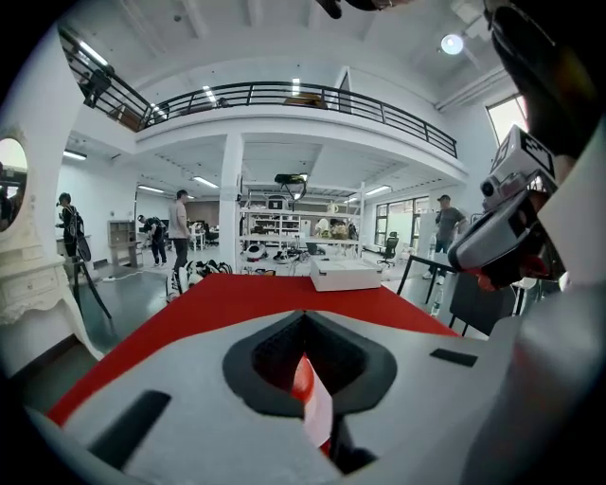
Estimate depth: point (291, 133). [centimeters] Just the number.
186.5

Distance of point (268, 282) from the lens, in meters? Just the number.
0.511

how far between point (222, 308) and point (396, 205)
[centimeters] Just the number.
671.1

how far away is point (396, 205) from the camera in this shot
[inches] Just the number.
210.2

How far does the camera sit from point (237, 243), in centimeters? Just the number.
213.2

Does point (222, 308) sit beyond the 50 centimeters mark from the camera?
no

